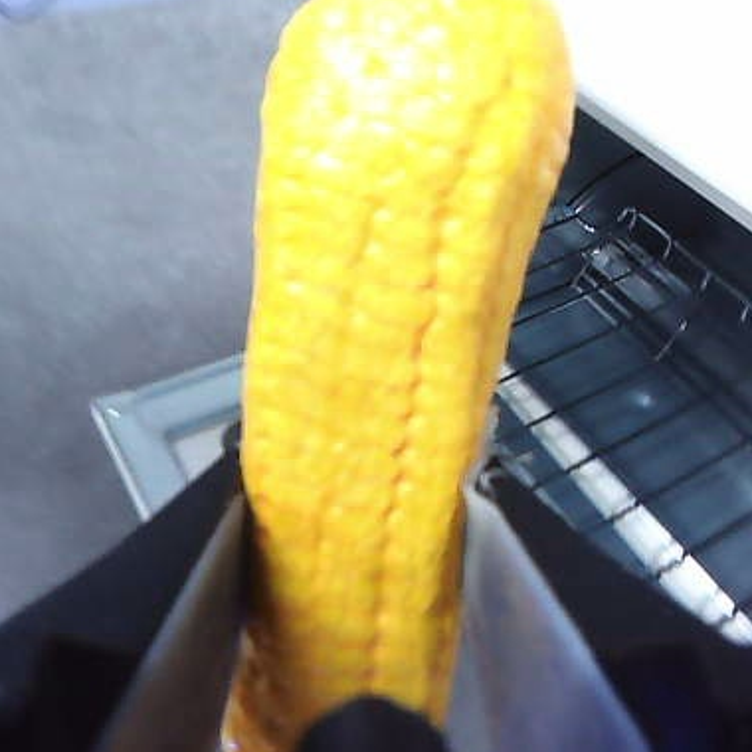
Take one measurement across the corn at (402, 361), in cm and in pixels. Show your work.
Physical size ~ 3.0 cm
Endpoints: (248, 350), (497, 368)
Size in pixels = sqrt((497 - 248)**2 + (368 - 350)**2) = 250 px
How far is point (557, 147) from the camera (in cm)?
10.4
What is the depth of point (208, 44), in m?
0.721
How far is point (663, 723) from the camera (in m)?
0.065
